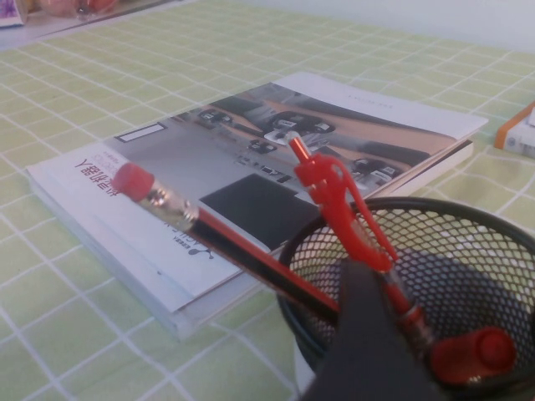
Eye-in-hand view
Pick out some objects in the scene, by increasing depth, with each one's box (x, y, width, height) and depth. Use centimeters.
- red pen: [287, 132, 145, 216], 17.6 cm
- black mesh pen holder: [278, 197, 257, 204], 19.5 cm
- book: [28, 73, 459, 266], 39.1 cm
- book: [494, 102, 41, 56], 41.6 cm

